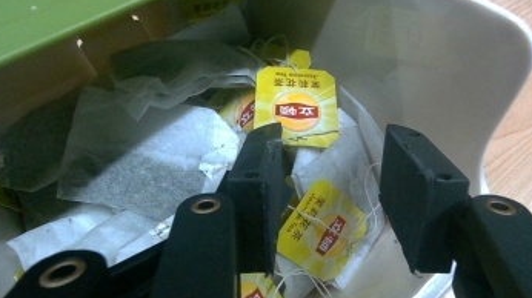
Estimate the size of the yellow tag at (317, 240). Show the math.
Physical size ≈ 2.8 cm
Endpoints: (300, 266), (347, 196)
Size in the image = sqrt((347 - 300)^2 + (266 - 196)^2) = 84 px
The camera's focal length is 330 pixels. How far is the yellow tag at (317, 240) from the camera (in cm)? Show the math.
Depth = focal length * physical size / size in the image = 330 * 2.8 / 84 = 11.0 cm
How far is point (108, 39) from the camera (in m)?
0.137
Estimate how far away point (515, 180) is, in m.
0.182
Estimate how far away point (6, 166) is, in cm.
12.2
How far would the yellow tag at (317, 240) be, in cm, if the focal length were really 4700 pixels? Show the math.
Depth = focal length * physical size / size in the image = 4700 * 2.8 / 84 = 156.7 cm
